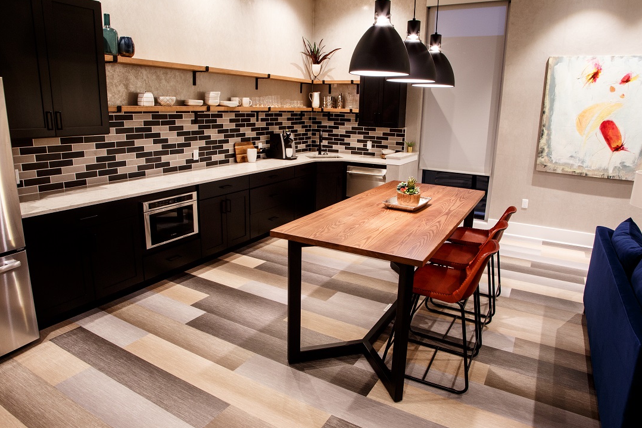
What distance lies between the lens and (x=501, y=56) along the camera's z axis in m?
5.14

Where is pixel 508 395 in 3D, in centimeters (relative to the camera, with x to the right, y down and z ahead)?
(109, 105, 247)

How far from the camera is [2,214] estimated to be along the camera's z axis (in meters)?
2.53

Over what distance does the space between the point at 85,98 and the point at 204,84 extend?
1561 mm

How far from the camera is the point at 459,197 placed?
3.77 meters

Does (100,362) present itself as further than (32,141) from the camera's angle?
No

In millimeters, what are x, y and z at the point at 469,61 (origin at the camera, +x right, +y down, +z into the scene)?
(1908, -1965, 5302)

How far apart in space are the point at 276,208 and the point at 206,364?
2.66 metres

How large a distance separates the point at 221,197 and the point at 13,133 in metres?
1.86

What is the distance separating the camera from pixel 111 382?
2.48 metres

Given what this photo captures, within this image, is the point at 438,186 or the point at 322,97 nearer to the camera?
the point at 438,186

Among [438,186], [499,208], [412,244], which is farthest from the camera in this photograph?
[499,208]

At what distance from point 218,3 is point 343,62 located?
6.86ft

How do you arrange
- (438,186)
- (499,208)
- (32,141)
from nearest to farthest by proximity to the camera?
(32,141) < (438,186) < (499,208)

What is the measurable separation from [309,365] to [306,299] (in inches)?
36.6

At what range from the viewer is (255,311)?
338 cm

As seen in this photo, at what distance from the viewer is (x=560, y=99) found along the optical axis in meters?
4.85

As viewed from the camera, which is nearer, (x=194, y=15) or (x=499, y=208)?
(x=194, y=15)

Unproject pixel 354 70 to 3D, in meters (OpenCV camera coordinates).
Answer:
(0.20, -0.89, 2.53)

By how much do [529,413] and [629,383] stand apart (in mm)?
727

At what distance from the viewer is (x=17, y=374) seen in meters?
2.54

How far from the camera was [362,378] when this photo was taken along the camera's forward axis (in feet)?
8.53

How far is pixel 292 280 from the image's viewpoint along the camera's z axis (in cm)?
253
